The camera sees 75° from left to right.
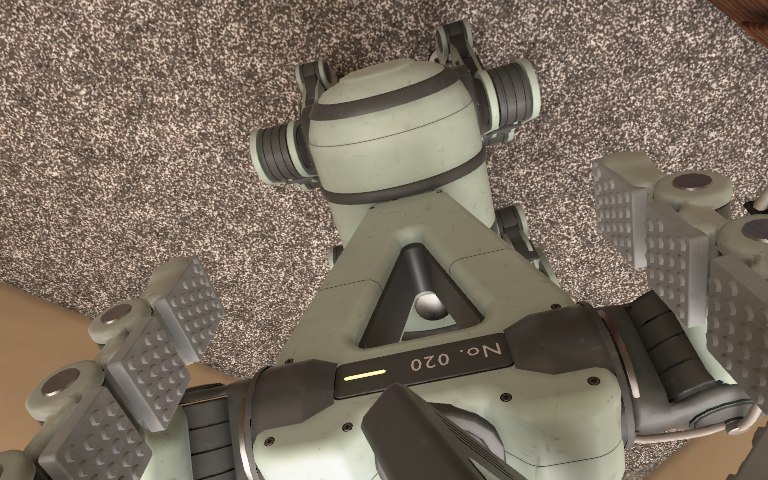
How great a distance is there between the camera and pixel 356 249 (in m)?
0.613

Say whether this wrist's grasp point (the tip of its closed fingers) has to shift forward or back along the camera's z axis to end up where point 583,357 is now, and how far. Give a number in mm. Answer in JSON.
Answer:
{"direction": "forward", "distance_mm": 215}

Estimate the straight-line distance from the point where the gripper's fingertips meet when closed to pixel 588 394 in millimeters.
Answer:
258

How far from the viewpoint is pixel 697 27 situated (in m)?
1.201

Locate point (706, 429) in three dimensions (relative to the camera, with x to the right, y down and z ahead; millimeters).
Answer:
(235, 138, 366)

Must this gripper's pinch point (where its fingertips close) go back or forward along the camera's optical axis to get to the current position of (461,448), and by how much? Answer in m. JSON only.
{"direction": "forward", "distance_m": 0.071}

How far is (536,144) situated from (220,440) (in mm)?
1144

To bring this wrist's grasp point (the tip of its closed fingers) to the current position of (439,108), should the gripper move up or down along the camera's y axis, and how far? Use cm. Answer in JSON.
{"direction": "up", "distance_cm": 17.8}

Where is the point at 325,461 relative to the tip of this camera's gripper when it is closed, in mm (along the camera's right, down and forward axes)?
(-45, 159, 212)

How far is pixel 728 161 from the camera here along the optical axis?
4.457 feet

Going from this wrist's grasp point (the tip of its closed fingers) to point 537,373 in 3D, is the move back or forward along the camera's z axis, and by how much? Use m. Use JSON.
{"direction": "forward", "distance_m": 0.219}

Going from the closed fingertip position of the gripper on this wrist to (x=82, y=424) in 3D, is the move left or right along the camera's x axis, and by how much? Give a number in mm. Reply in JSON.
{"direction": "left", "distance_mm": 61}

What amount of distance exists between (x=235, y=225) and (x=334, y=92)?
837 mm

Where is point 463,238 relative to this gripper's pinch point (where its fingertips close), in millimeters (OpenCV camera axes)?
(87, -2, 419)

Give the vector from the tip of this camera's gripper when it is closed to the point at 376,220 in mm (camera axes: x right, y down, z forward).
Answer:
(-13, -26, 520)

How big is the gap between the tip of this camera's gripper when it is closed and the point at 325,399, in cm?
28.2

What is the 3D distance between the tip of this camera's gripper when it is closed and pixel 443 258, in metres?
0.410

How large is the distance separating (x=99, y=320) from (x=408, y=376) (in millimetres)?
298

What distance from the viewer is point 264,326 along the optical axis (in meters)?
1.620

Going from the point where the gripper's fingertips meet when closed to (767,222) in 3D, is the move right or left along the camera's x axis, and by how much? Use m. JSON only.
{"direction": "right", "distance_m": 0.067}
